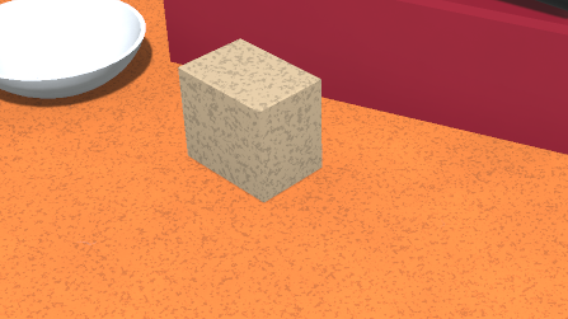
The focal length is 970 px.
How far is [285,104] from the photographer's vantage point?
0.494m

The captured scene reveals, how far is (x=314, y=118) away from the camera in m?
0.516

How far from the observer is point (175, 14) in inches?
24.22

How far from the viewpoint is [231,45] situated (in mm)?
536

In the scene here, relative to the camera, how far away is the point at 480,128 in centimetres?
56.1

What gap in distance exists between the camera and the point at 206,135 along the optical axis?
20.77 inches

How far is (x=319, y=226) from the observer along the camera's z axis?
1.636 ft

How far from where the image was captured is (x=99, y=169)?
1.787ft

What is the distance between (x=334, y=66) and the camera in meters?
0.583
